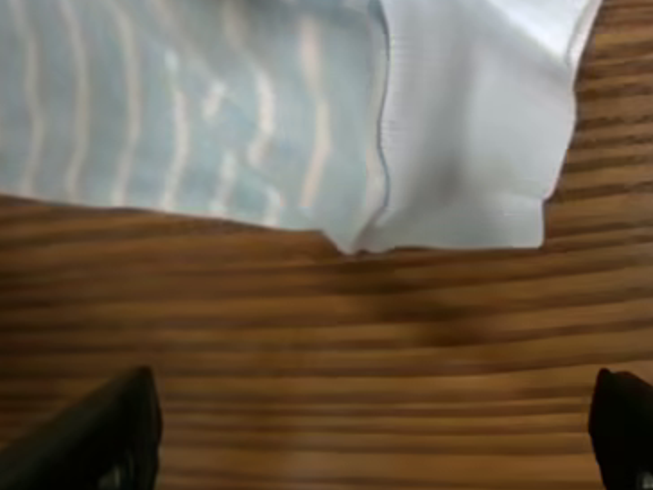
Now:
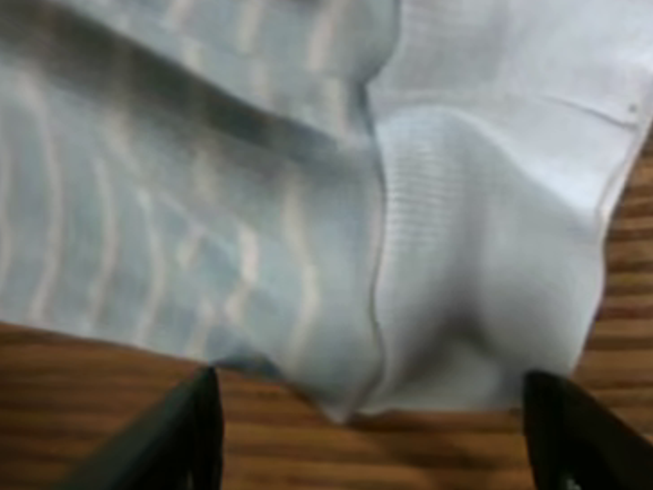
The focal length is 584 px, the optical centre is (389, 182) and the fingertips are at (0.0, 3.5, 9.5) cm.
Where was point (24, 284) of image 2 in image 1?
[57, 162]
